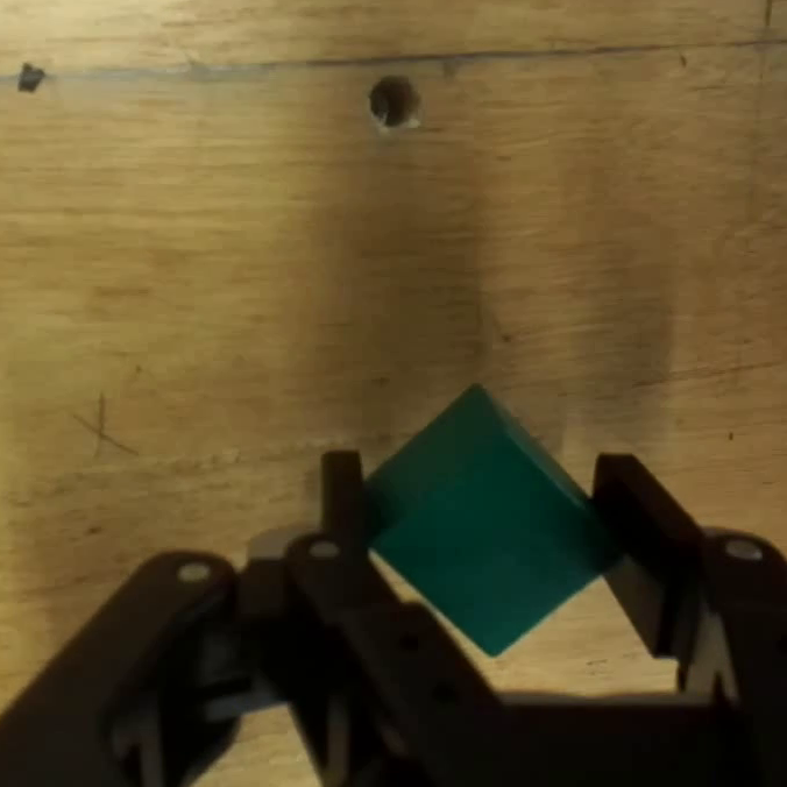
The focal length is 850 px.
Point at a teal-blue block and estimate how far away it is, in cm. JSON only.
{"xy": [493, 538], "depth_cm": 14.5}
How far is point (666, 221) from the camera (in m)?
0.182
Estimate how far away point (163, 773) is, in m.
0.102
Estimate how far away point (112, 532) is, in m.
0.180
